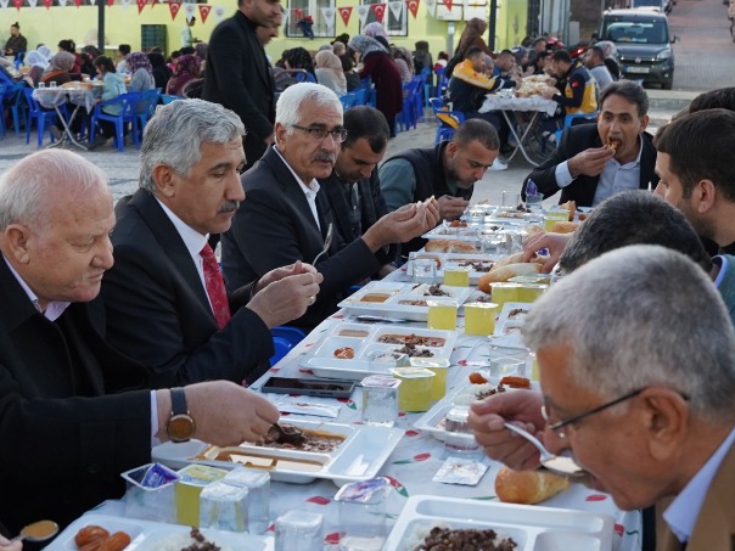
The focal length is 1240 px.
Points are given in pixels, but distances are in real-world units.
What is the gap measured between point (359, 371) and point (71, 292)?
112cm

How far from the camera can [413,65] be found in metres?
25.1

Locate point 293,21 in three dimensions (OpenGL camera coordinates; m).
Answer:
(-1.92, 6.50, -31.76)

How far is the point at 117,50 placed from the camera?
29944 millimetres

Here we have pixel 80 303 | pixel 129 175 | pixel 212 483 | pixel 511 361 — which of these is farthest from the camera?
pixel 129 175

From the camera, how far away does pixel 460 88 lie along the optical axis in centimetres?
1657

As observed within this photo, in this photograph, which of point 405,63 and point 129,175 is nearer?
point 129,175

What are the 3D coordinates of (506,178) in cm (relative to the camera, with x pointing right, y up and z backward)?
(169, 121, -1581)

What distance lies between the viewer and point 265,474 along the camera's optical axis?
114 inches

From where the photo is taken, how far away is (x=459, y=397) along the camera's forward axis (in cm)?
387

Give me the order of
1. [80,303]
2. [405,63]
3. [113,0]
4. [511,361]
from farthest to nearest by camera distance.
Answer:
1. [113,0]
2. [405,63]
3. [511,361]
4. [80,303]

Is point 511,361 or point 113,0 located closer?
point 511,361

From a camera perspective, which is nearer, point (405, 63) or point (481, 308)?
point (481, 308)

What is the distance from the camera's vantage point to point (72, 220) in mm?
3313

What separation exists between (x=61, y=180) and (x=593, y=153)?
5.14m

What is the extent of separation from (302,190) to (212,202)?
1.58 m

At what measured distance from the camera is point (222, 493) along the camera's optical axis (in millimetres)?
2796

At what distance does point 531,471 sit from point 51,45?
30.6m

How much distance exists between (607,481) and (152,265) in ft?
7.29

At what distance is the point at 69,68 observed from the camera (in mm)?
19910

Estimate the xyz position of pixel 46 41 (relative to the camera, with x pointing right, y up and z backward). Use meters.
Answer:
(-8.46, 6.19, -31.95)

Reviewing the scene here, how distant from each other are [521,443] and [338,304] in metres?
2.85

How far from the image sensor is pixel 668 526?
231 cm
